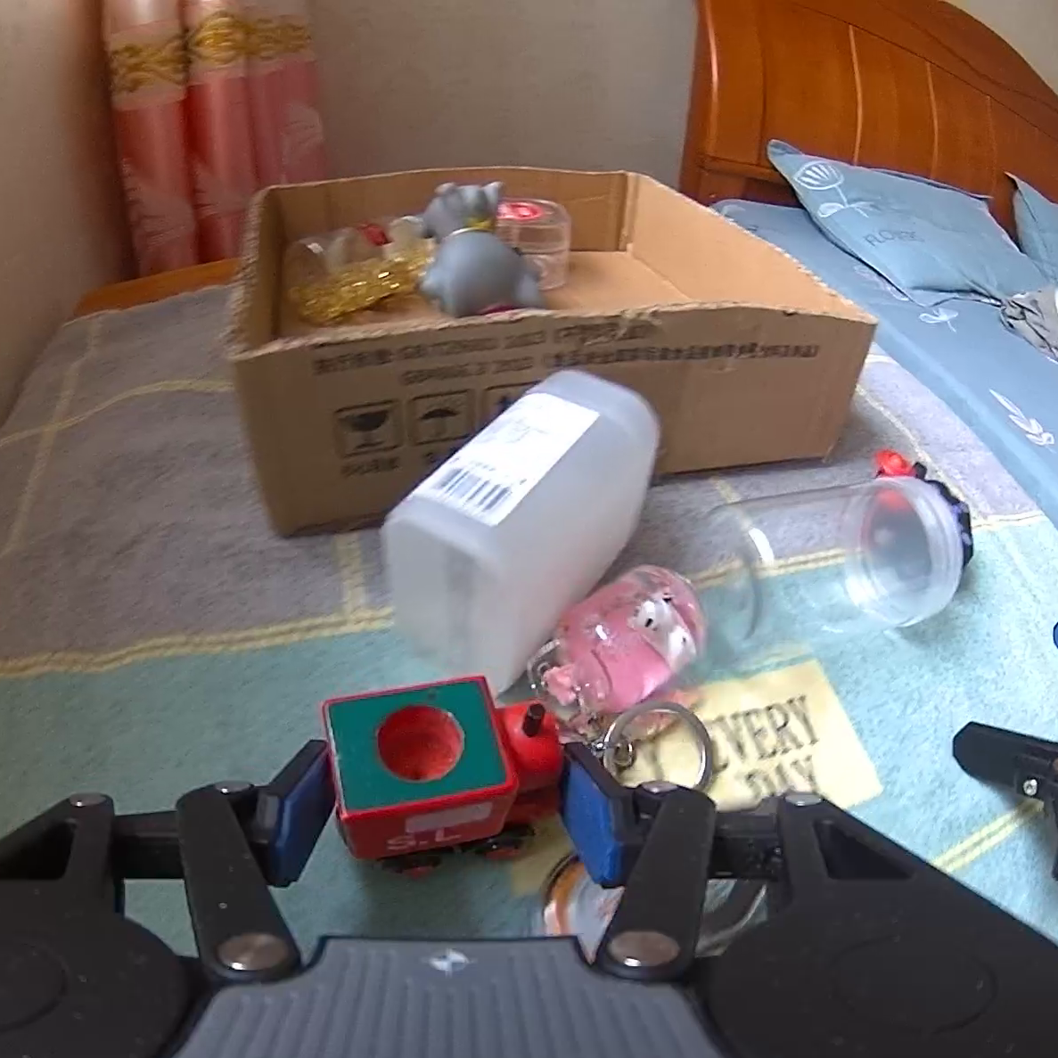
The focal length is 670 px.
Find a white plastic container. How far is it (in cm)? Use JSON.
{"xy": [517, 525], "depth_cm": 16.6}
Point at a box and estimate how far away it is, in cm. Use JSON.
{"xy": [745, 356], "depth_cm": 21.6}
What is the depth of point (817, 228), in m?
0.926
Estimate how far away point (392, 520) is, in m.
0.162
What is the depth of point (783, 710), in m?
0.189
